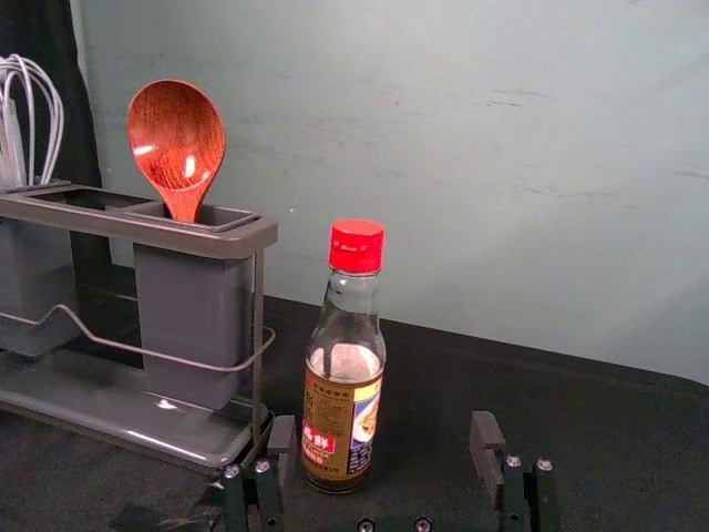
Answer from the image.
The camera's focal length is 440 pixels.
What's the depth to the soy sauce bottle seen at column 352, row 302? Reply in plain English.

24.2 centimetres or so.

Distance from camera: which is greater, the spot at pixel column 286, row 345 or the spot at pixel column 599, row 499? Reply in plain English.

The spot at pixel column 286, row 345 is farther.

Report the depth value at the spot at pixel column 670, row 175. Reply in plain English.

Estimated at 68.2 centimetres.

